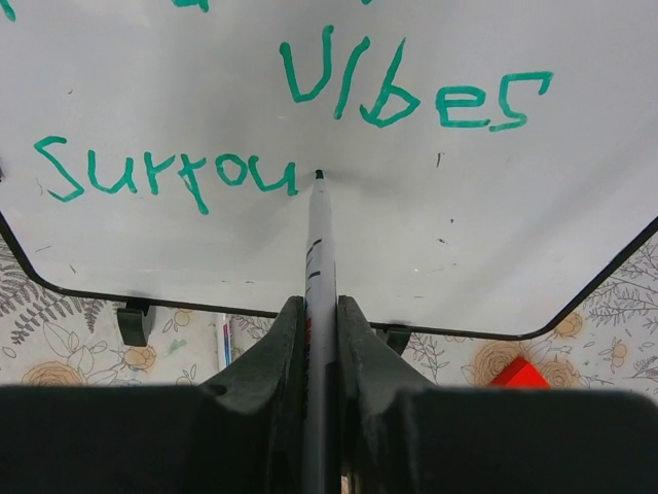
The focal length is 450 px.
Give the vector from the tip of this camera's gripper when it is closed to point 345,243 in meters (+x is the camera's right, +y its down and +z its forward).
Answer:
(0.010, -0.022, 0.060)

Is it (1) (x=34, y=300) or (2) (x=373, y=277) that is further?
(1) (x=34, y=300)

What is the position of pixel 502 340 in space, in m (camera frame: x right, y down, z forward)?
(0.108, 0.058, 0.277)

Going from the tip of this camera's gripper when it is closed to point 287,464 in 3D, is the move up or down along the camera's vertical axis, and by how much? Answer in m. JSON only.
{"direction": "down", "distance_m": 0.017}

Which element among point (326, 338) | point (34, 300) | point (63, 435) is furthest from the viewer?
point (34, 300)

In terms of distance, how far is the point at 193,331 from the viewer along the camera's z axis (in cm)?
27.8

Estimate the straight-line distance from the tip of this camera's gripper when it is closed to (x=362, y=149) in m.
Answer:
0.061

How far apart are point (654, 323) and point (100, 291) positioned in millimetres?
369

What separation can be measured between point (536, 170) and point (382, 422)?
158 mm

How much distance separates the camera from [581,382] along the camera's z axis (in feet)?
1.024

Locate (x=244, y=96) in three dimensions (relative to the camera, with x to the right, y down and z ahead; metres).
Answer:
(-0.029, -0.051, 0.152)

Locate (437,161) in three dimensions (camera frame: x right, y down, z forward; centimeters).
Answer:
(4.1, -3.3, 17.1)

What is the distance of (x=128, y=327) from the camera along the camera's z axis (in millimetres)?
244

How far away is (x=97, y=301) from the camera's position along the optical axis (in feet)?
0.886

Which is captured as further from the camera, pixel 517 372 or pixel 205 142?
pixel 517 372

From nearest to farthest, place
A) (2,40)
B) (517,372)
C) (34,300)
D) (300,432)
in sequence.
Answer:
(300,432) → (2,40) → (34,300) → (517,372)

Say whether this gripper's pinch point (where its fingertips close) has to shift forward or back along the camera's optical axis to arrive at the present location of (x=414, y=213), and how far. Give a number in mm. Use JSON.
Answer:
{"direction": "forward", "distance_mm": 43}

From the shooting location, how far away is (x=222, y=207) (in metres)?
0.193

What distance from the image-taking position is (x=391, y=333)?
0.853 feet

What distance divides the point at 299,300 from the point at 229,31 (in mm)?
85

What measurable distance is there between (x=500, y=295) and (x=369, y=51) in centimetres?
15.2

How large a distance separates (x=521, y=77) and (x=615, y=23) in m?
0.028

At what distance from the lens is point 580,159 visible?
0.168m

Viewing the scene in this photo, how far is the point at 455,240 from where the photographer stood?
8.04 inches

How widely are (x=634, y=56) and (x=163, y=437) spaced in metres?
0.168

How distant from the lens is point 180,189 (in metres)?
0.186

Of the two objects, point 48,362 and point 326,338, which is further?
point 48,362
